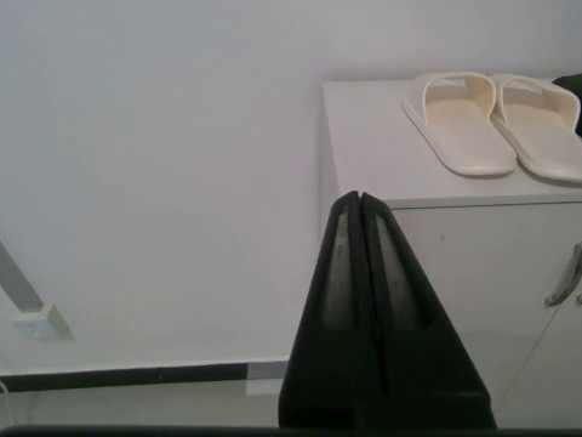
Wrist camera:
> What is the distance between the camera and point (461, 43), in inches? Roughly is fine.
19
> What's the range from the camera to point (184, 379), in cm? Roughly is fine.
88
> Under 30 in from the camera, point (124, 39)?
Yes.
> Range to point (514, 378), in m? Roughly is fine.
0.49
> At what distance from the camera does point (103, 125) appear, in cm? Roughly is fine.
55
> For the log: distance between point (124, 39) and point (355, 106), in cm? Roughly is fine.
28
